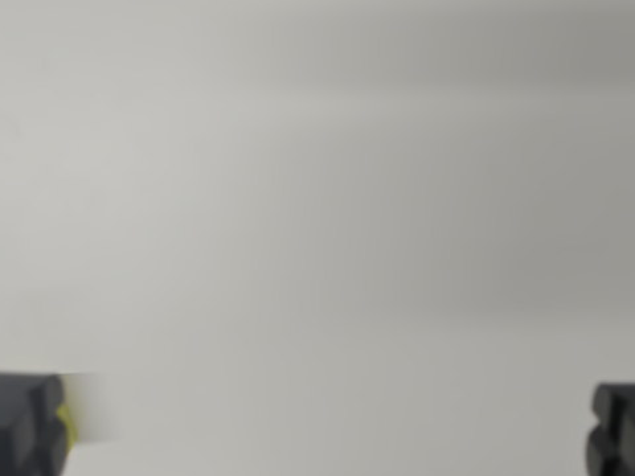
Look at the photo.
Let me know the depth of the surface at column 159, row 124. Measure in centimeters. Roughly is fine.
44 cm or so.

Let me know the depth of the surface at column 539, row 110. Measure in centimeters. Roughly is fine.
44 cm or so.

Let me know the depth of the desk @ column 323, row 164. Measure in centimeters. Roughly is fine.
45 cm or so.

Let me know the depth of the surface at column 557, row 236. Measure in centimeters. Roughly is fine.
46 cm or so.

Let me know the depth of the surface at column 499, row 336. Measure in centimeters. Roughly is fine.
47 cm or so.

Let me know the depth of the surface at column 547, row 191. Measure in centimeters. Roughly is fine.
45 cm or so.

